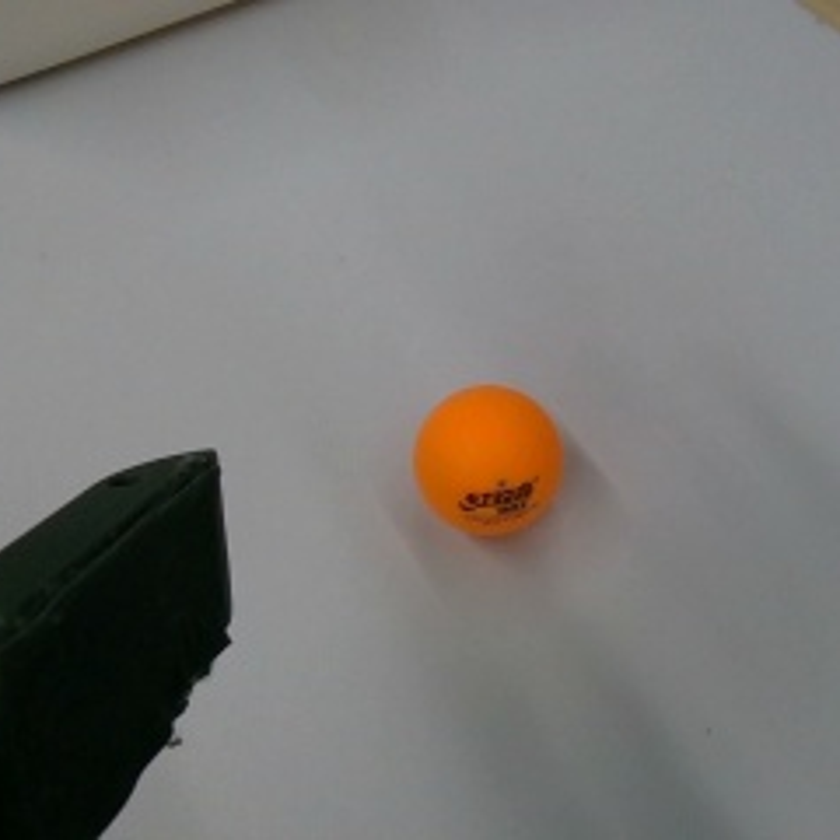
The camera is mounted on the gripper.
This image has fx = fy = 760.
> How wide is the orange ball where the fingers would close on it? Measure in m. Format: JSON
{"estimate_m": 0.038}
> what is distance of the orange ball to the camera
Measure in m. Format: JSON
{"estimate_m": 0.189}
